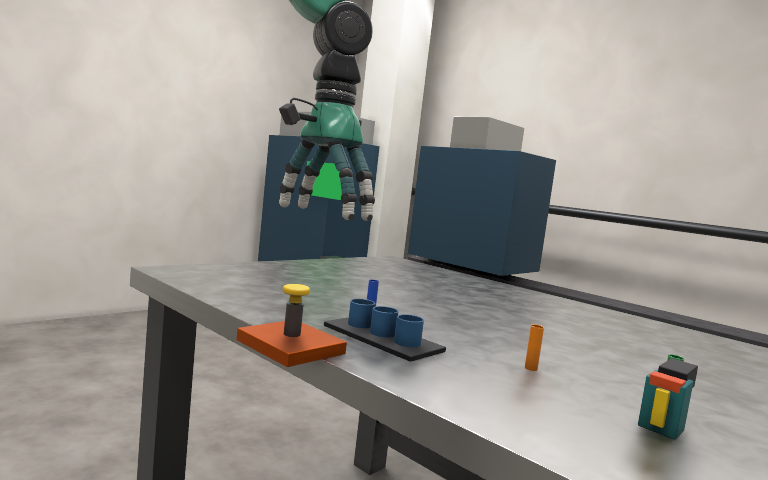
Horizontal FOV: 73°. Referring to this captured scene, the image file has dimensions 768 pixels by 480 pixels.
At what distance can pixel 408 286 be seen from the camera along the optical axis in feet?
4.874

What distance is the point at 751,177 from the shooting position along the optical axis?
279.5 centimetres

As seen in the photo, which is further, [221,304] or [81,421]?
[81,421]

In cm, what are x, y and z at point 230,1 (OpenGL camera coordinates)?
(-112.1, 174.2, -381.3)

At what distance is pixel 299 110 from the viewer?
14.483ft

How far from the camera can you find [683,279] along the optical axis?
3016 mm

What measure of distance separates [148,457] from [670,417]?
1222 mm

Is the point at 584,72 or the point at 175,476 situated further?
the point at 584,72

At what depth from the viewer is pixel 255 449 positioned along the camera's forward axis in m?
2.067

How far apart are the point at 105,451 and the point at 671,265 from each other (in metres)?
3.006

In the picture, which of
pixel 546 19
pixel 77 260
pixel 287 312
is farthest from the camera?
pixel 546 19

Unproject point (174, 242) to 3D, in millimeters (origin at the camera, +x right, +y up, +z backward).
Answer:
(-1524, -18, -3799)

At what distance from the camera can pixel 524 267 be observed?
268.0cm

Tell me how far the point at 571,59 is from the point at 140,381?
3207mm

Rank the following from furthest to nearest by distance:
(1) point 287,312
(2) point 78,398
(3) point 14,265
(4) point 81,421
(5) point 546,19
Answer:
(5) point 546,19, (3) point 14,265, (2) point 78,398, (4) point 81,421, (1) point 287,312

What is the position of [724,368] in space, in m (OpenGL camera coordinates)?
(0.675, -0.255, -1.035)

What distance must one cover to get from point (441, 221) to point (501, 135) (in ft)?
1.765

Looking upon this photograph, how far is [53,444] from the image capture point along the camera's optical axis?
6.363ft

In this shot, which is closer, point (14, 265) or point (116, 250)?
point (14, 265)

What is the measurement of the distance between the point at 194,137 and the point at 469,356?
337.4 centimetres

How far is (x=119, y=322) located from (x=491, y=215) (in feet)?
8.145

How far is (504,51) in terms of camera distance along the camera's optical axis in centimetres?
378.9

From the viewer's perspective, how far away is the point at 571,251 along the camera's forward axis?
3462mm
